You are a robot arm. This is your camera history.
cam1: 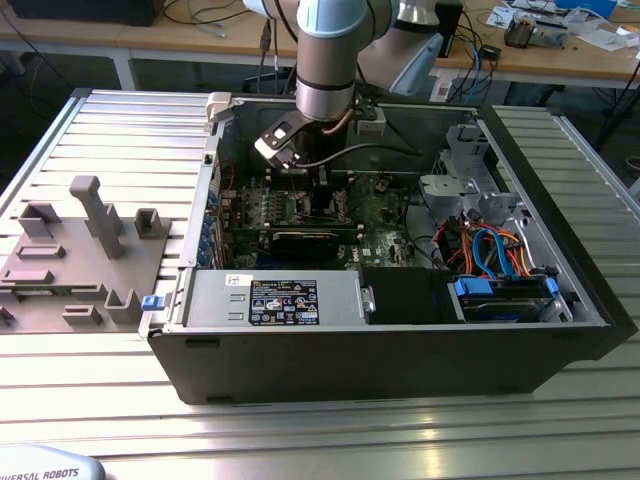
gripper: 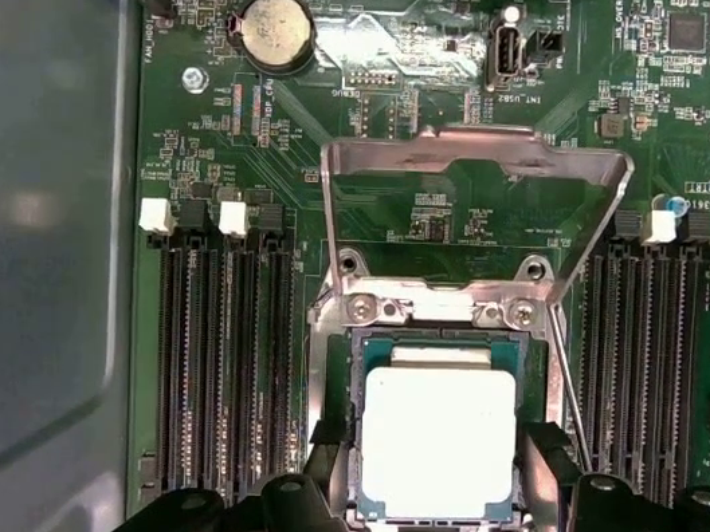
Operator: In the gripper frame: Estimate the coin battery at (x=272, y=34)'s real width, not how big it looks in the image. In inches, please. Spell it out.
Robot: one inch
